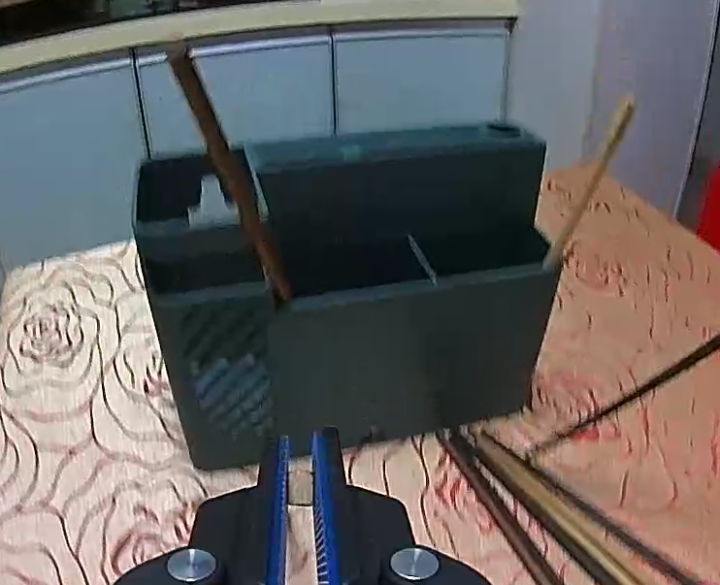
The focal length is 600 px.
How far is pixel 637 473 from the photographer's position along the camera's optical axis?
0.325 metres

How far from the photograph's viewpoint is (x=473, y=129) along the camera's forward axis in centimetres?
31.2

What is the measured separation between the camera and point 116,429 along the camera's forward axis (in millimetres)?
347

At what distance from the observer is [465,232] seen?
32.4cm

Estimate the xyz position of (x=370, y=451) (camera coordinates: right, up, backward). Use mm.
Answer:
(7, -93, -342)

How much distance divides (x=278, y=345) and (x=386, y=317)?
0.053 m

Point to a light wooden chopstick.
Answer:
(602, 165)

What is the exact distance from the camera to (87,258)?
0.504 m

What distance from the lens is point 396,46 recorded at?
1082 mm

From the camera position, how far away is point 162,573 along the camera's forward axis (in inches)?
2.80

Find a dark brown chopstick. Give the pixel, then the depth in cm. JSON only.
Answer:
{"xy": [230, 175], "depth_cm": 19.8}

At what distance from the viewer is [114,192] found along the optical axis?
1.081 meters

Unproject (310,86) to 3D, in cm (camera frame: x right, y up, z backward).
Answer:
(-8.8, 38.8, -108.0)

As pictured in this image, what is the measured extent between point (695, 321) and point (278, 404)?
353mm

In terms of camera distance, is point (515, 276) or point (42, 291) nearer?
point (515, 276)

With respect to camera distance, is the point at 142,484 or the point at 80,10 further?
the point at 80,10

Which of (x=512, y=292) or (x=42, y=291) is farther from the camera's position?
(x=42, y=291)

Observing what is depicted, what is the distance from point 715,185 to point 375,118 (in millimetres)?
664

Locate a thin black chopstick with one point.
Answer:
(696,354)

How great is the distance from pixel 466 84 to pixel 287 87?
1.223 ft
